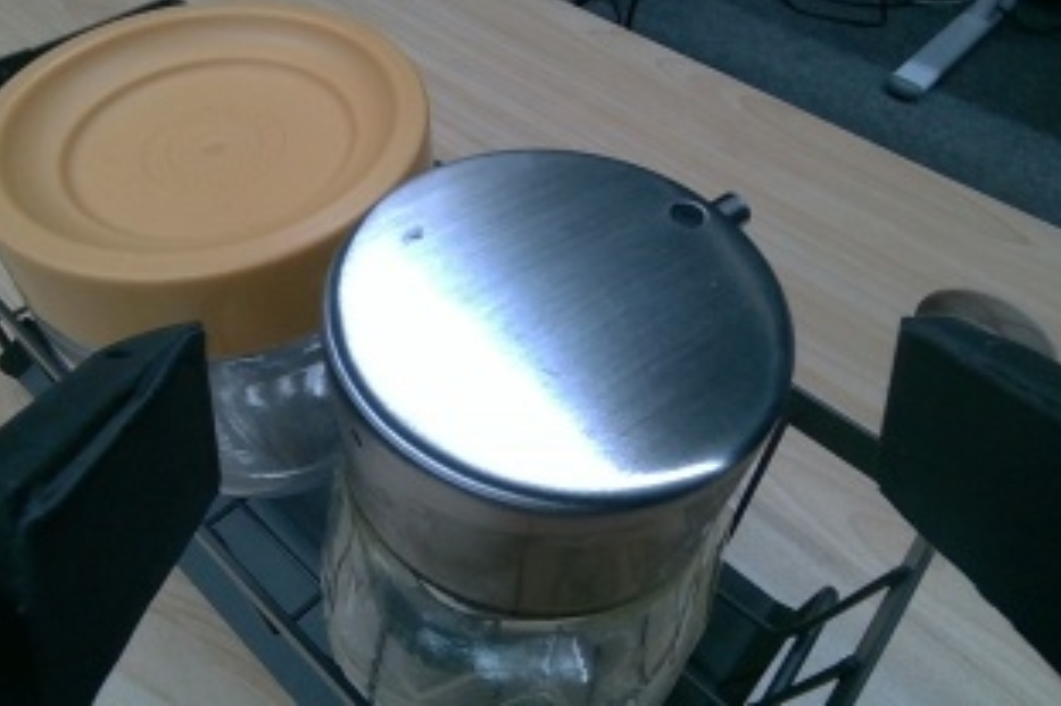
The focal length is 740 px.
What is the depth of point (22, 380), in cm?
24.3
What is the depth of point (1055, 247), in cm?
31.0
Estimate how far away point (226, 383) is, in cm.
12.6
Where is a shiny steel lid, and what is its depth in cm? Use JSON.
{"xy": [561, 335], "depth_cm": 7.7}
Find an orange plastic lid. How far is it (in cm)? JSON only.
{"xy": [189, 151], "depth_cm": 13.3}
